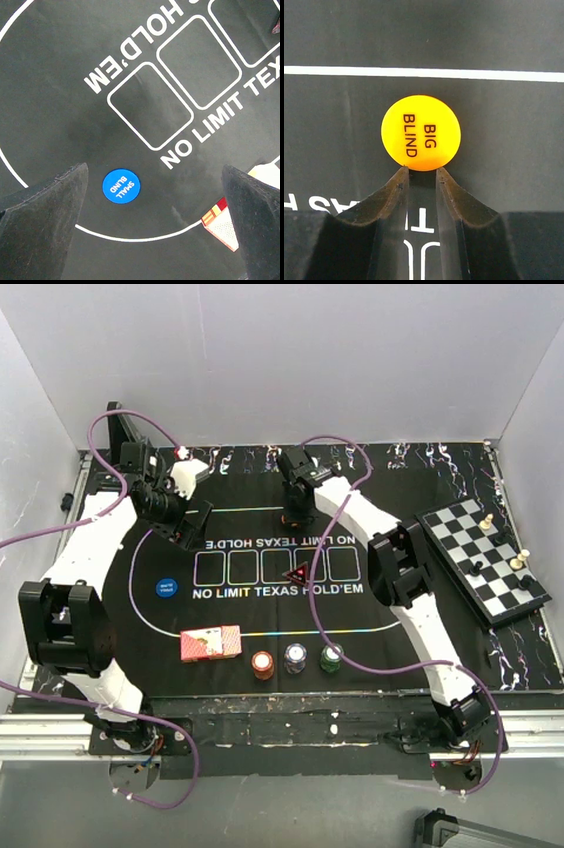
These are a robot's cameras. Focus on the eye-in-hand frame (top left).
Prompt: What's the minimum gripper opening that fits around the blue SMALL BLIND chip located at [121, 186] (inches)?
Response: 2.0 inches

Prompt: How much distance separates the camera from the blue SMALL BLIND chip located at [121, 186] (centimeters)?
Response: 30.2 centimeters

